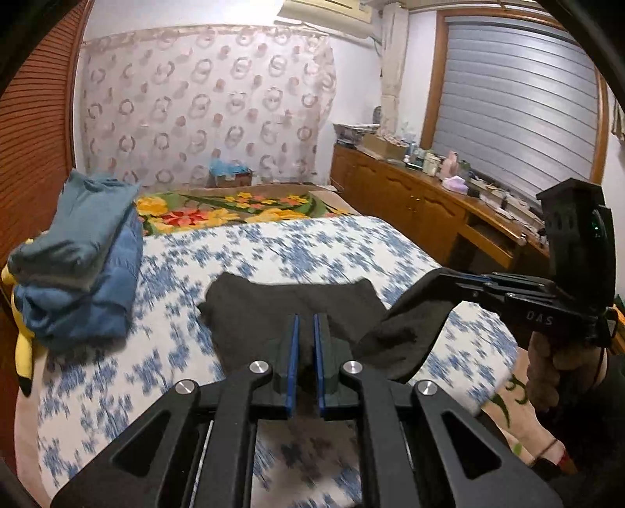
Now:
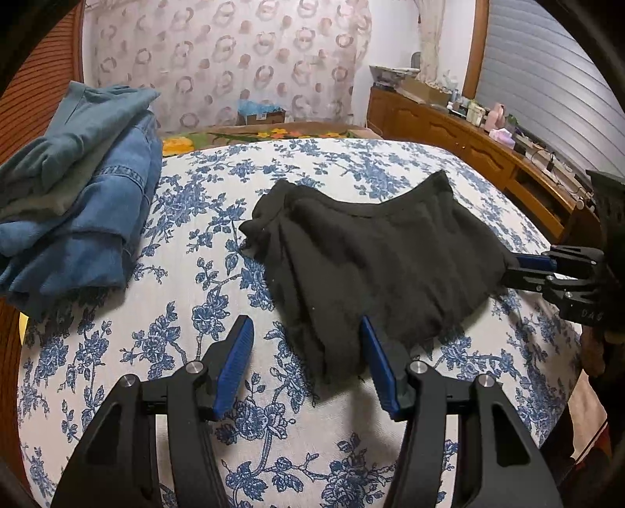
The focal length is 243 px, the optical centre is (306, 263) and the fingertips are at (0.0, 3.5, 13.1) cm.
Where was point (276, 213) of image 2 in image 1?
[218, 296]
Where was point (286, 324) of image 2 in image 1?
[222, 364]
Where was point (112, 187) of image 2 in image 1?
[116, 275]
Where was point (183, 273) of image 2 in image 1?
[162, 331]
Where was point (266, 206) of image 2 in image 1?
[214, 289]
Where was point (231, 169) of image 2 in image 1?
[193, 255]
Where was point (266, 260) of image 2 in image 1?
[211, 326]
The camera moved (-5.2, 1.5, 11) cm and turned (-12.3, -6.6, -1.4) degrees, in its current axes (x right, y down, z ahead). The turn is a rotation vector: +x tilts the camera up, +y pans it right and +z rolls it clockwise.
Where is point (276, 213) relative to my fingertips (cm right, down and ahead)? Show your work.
In image 1: (218, 296)
Lens distortion: too large to triangulate
Depth ~ 17.7 cm
Right of the camera = (x - centre x) * depth / focal length = (276 - 306) * 17.7 / 243 = -2.2 cm
Down from the camera = (y - centre y) * depth / focal length = (213 - 263) * 17.7 / 243 = -3.6 cm
Offset = (right, down, depth) - fingertips = (-2.2, -3.6, 17.7) - (0.0, 3.5, 13.1) = (-2.2, -7.1, 4.6) cm
If I closed now, would that point be between the fingertips? no
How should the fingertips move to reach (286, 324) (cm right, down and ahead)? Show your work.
In image 1: (222, 364)
Lens distortion: too large to triangulate
Depth ~ 14.5 cm
Right of the camera ~ -1.3 cm
Down from the camera ~ 3.8 cm
Offset = (right, down, depth) - fingertips = (-1.3, 3.8, 14.5) - (0.0, 3.5, 13.1) = (-1.3, 0.3, 1.4) cm
If I closed now, would that point be between the fingertips? maybe
